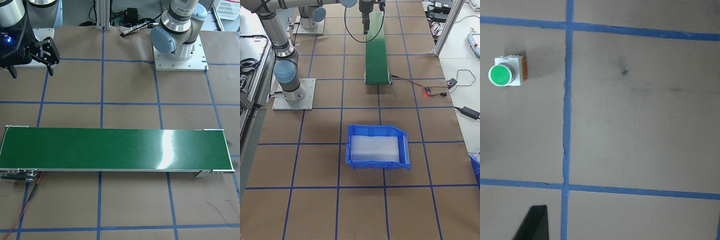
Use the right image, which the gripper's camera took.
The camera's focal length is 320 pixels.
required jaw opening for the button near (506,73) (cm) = 2.8
